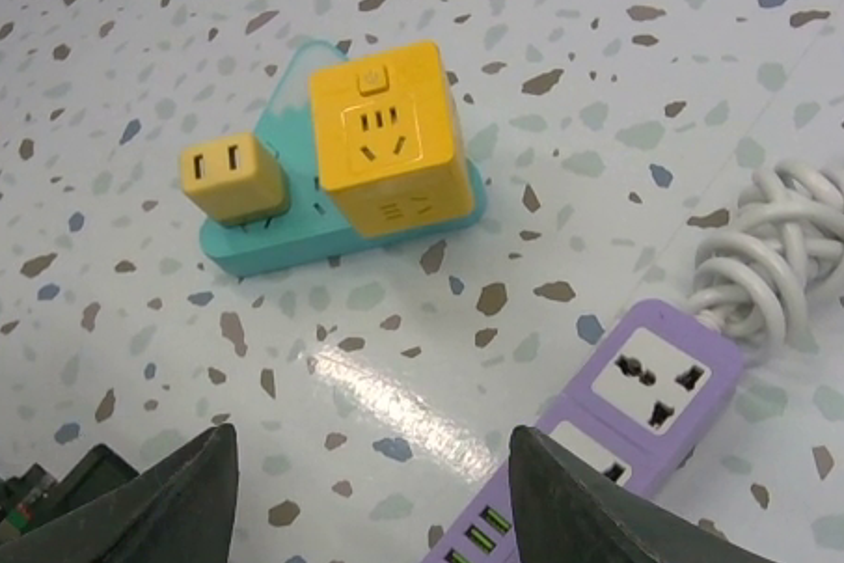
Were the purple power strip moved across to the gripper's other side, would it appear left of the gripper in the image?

Yes

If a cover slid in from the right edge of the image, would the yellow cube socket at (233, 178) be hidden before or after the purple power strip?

After

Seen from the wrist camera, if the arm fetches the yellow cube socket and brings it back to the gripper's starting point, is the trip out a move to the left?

Yes

